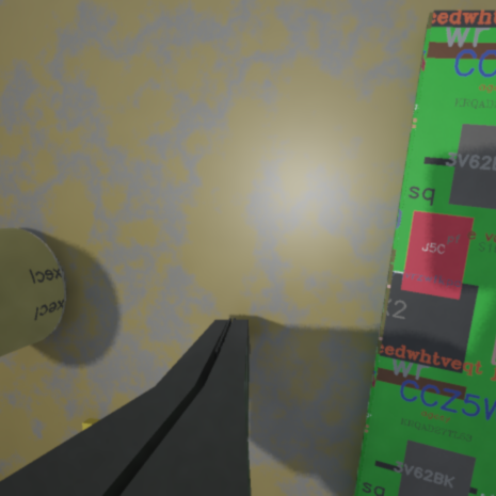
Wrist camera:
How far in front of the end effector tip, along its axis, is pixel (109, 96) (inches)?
1.2 inches.
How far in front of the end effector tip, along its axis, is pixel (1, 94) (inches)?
1.8 inches.
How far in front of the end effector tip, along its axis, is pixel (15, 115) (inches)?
1.6 inches.
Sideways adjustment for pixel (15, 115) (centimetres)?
Left: 10.0 centimetres.
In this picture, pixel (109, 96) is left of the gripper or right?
Left.
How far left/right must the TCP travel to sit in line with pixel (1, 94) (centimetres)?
Left: 10.7 centimetres.
